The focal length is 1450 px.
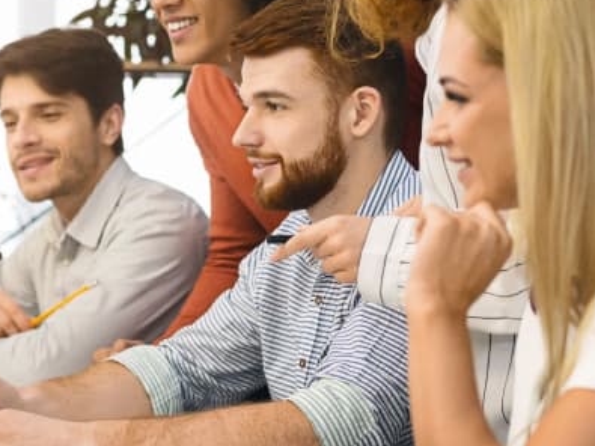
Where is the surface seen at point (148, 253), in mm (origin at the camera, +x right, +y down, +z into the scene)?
(-270, 56, 2608)

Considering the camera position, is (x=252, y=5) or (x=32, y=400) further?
(x=252, y=5)

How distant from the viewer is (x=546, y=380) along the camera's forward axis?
121 centimetres

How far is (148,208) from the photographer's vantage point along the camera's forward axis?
268cm

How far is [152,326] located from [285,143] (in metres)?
0.76

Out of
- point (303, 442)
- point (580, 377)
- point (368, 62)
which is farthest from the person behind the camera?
point (368, 62)

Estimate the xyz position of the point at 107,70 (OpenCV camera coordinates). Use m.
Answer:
(-0.38, -0.30, 2.85)

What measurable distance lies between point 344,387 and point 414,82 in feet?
1.77

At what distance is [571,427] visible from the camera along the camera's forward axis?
3.48ft

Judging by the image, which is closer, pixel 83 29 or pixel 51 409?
pixel 51 409

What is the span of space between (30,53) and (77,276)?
0.44m

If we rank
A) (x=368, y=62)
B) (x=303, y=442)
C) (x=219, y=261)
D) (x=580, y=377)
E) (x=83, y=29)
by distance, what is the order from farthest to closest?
(x=83, y=29)
(x=219, y=261)
(x=368, y=62)
(x=303, y=442)
(x=580, y=377)

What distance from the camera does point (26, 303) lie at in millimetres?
2969

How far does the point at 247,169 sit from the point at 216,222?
0.37ft

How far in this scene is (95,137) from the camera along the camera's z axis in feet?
9.24

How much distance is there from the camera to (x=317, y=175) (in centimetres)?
196

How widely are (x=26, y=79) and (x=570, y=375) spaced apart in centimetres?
185

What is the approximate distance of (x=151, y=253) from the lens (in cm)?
261

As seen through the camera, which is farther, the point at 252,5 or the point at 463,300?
the point at 252,5

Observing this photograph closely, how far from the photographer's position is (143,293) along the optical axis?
2.58m

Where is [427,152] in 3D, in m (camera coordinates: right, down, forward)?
(0.15, -0.08, 1.70)

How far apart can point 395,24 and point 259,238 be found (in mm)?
658

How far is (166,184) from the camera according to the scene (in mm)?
2787
